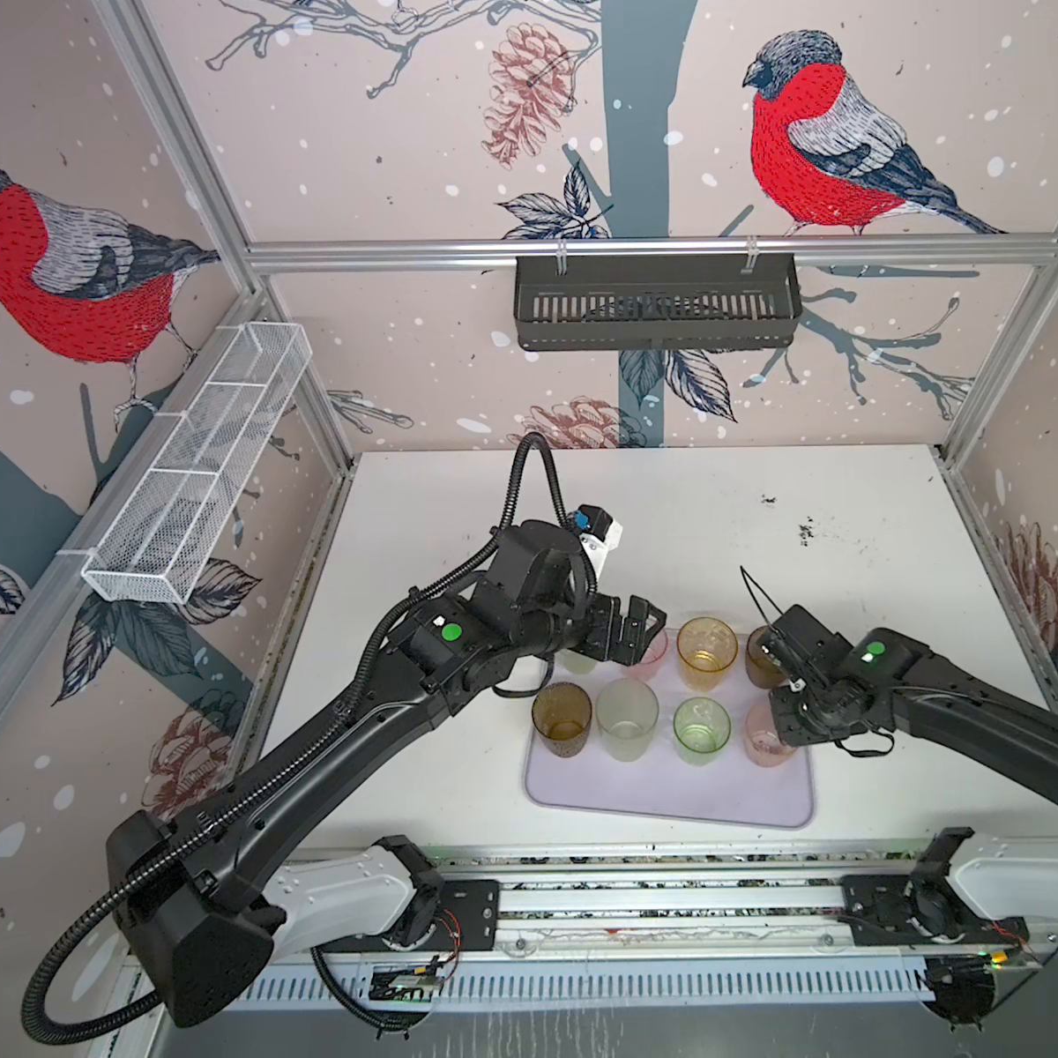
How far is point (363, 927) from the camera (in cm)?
59.7
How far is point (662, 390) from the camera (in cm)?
117.6
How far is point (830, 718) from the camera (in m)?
0.65
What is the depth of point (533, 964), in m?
0.72
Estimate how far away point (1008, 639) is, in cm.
98.9
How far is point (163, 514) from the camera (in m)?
0.74
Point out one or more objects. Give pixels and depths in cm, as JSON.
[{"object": "yellow faceted glass", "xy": [704, 650], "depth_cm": 94.1}, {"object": "pale pink textured glass", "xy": [765, 746], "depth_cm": 86.5}, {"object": "pink faceted glass", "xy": [661, 646], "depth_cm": 88.1}, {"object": "pale green short glass", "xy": [575, 662], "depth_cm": 93.9}, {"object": "small bright green glass", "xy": [702, 726], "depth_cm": 87.4}, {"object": "tall pale green glass", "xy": [626, 708], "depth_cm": 81.6}]
